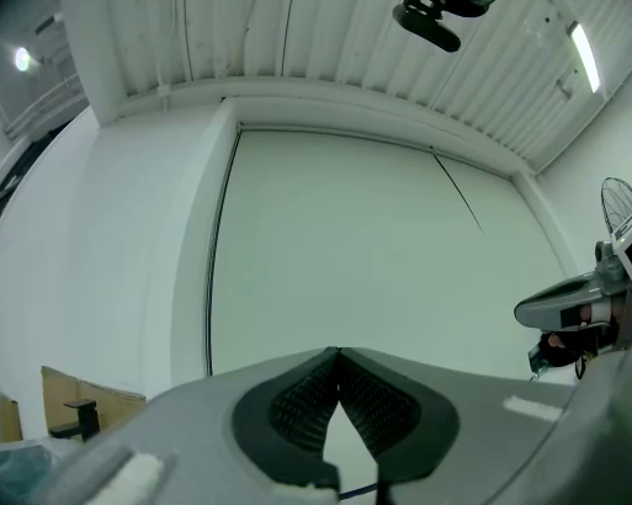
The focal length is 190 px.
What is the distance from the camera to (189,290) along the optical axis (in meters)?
0.56

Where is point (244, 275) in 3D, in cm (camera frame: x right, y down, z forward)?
(-29.2, 9.1, 73.5)

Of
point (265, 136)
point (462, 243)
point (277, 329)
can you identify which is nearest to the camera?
point (277, 329)

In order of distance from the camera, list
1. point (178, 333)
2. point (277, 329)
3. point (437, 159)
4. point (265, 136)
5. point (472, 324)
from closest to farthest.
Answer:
1. point (178, 333)
2. point (277, 329)
3. point (472, 324)
4. point (265, 136)
5. point (437, 159)

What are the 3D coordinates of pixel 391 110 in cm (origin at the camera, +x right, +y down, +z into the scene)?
(61.2, -122.5, 129.0)

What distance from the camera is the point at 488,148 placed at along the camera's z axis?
1.53m

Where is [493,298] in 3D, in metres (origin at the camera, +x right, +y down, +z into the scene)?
(1.079, 0.277, 0.827)

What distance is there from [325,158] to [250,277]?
90.2cm

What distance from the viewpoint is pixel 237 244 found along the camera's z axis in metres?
0.80

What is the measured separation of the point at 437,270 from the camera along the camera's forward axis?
33.96 inches

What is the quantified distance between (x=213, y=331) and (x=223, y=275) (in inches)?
8.91

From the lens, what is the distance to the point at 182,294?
1.687 ft

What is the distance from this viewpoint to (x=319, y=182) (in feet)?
3.40

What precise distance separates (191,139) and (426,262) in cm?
142.2

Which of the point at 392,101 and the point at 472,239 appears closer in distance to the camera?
the point at 472,239

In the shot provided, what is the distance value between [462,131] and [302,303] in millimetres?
2355

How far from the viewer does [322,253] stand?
2.704 feet

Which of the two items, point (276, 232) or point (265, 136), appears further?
point (265, 136)

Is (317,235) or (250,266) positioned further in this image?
(317,235)

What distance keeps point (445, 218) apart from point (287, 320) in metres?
1.16

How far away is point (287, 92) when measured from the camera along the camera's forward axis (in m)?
1.15

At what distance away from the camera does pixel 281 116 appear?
1.22 m

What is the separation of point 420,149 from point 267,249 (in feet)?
5.44
